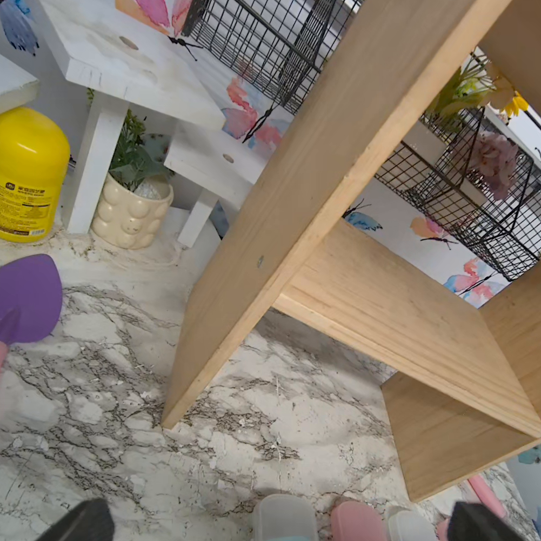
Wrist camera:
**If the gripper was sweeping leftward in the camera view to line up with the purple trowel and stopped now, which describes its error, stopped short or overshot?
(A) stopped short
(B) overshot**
A

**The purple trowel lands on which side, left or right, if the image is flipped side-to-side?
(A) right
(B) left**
A

